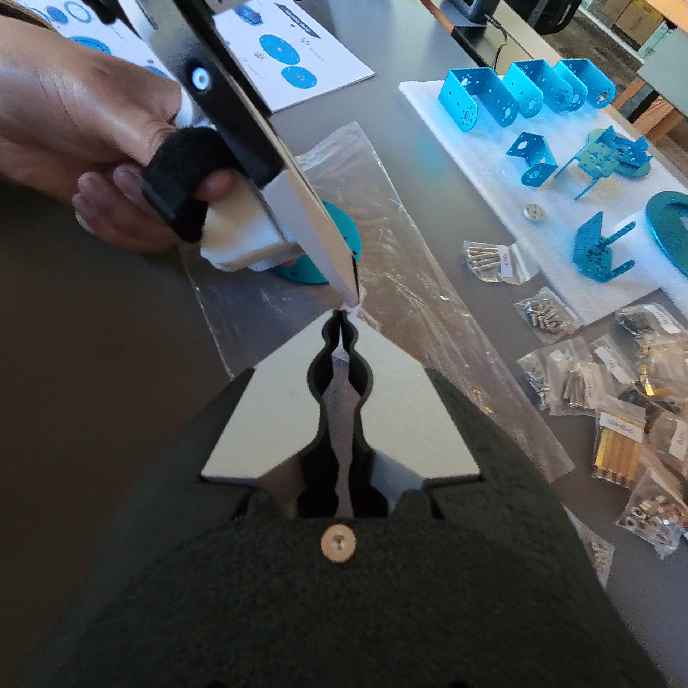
The surface at (x=29, y=239) sits deeper in the scene than the surface at (x=373, y=458), by 10.9 cm.
The surface at (x=665, y=311) appears at a camera distance of 24.9 cm.
Of the surface at (x=579, y=20) and the surface at (x=246, y=396), the camera is farther from the surface at (x=579, y=20).
The real-world distance between the surface at (x=372, y=141) and the surface at (x=246, y=396) is approximately 29.0 cm.
